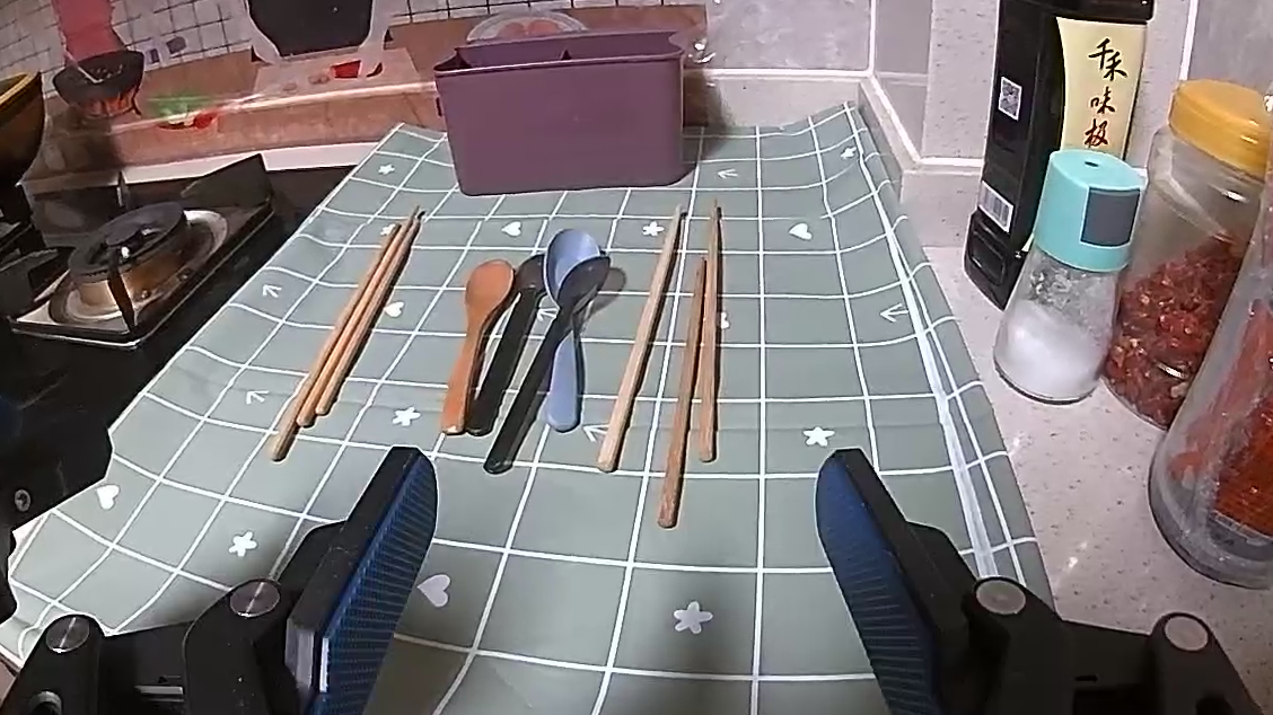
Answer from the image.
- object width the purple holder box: 0.18 metres
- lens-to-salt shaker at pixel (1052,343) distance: 0.29 metres
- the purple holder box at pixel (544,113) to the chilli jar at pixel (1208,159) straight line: 0.43 metres
